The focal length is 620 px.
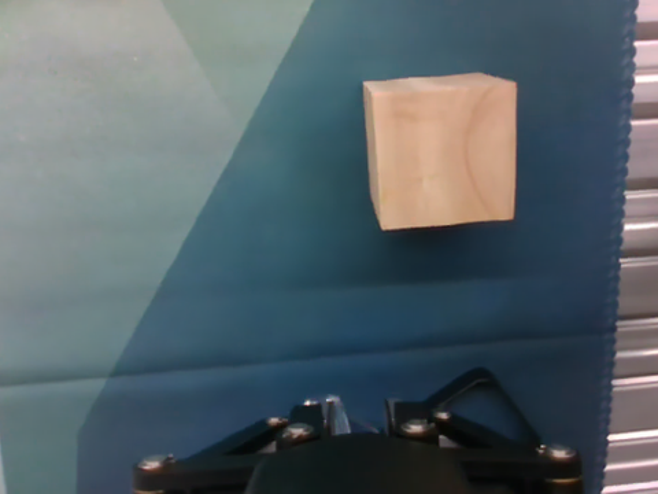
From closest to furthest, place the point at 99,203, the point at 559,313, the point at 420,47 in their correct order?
the point at 420,47
the point at 99,203
the point at 559,313

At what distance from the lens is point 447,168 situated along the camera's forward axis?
10.11 inches

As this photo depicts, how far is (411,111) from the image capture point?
24.9cm

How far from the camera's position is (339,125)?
310mm

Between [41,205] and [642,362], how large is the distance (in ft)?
1.122

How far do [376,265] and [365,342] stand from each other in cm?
4.6

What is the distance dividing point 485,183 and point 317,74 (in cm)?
10.1

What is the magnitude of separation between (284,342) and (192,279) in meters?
0.061

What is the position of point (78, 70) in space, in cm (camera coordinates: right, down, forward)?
(-11.7, -8.3, 29.9)

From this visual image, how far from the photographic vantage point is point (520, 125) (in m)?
0.311

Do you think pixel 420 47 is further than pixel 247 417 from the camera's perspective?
No

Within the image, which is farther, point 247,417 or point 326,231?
point 247,417

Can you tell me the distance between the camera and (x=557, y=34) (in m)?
0.297

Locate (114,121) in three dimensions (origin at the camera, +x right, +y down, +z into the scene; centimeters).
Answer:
(-10.3, -6.1, 30.7)

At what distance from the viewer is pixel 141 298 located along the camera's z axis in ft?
1.106

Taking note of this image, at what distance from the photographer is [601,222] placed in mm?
329

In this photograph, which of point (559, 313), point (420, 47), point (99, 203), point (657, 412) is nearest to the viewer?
point (420, 47)

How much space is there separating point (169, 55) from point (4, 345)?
178 millimetres

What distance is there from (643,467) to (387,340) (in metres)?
0.189

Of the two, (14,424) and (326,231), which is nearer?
(326,231)

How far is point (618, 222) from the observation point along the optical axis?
330 millimetres

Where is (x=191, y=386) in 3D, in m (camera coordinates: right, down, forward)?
(-0.077, 0.078, 0.354)

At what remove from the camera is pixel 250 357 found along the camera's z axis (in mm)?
350
